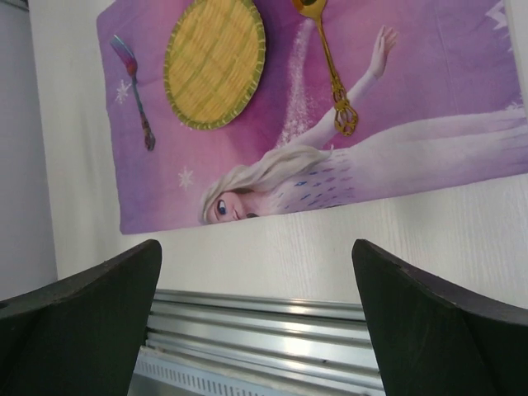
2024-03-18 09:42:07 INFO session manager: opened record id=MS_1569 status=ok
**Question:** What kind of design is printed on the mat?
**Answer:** It shows a pale-haired figure in a light gown on a purple background with snowflakes.

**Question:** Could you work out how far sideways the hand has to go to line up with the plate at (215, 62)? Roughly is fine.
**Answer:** 6 centimetres left

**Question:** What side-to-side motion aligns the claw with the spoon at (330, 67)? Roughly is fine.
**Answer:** 8 centimetres right

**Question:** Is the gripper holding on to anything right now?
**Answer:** No, its fingers are open with nothing between them.

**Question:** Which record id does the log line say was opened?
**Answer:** The record id is MS_1569.

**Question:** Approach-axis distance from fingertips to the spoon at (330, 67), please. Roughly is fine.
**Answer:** 25 centimetres

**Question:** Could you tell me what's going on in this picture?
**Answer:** A gripper's two dark fingers are over a white surface where a purple mat printed with a pale-haired figure holds a round woven-looking plate, a golden spoon and another utensil.

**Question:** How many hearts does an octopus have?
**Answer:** Three hearts

